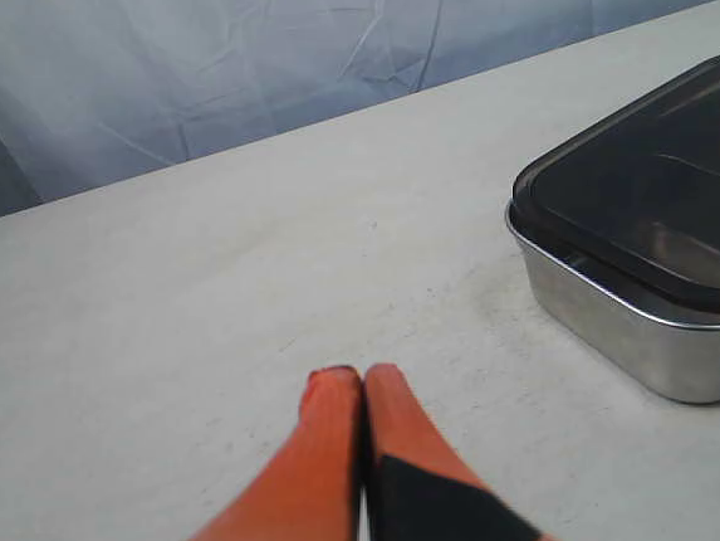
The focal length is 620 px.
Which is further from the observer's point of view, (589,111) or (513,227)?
(589,111)

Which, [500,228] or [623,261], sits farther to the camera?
[500,228]

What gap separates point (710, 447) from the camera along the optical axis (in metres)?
0.288

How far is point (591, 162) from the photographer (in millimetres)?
342

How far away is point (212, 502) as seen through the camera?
0.326 metres

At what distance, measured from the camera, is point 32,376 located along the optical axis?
1.462 ft

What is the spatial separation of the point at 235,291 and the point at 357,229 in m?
0.108

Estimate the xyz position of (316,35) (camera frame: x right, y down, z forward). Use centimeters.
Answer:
(-5.0, -26.5, 69.2)

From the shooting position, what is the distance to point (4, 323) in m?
0.509

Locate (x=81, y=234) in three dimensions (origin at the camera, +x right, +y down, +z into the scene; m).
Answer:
(-0.272, -0.035, 0.605)

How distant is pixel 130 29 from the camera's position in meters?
0.651

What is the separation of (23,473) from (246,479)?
14.7 centimetres

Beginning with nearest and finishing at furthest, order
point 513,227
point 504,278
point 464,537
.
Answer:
point 464,537 < point 513,227 < point 504,278

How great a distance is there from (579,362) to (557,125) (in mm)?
287

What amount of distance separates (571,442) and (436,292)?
5.46 inches

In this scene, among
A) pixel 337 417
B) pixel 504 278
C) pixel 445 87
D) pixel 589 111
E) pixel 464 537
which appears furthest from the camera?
pixel 445 87

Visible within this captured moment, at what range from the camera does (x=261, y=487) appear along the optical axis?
7.7 cm

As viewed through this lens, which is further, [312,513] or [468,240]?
[468,240]

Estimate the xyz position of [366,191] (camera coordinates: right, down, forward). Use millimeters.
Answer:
(6, -69, 542)

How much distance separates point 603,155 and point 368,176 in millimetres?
255

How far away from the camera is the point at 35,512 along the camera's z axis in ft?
1.141

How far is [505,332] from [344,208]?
20.7 cm

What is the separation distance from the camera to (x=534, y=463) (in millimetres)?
301
